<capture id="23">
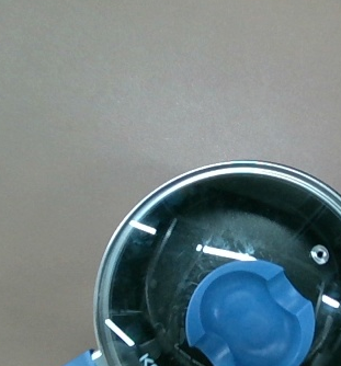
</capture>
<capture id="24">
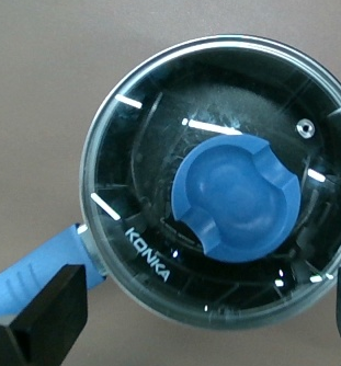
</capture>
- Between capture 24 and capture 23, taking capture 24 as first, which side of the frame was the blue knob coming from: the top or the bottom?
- The top
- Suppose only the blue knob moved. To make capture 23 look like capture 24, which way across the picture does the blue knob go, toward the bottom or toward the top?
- Toward the top
